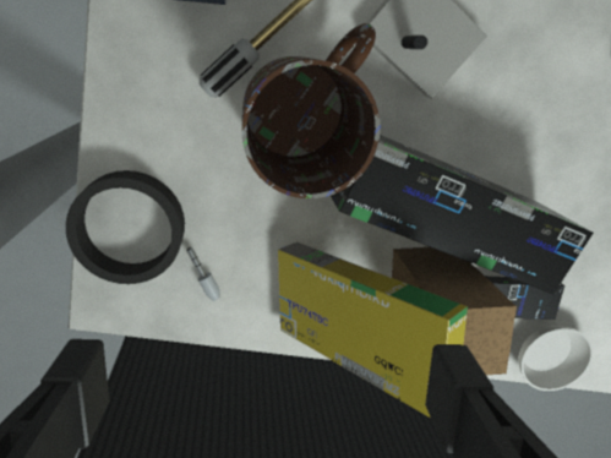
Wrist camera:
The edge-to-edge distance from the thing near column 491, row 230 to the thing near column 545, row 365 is 8.4 cm.
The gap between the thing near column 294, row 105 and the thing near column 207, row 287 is 10.5 cm.
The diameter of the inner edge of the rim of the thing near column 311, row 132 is 7.8 cm.
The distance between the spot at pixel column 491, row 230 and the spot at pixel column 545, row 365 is 22.5 cm.
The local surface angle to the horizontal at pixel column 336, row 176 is 90°.
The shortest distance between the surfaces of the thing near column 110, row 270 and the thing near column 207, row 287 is 0.6 cm.
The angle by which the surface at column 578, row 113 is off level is 0°.
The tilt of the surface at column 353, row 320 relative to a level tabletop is 51°.
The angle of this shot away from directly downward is 22°.
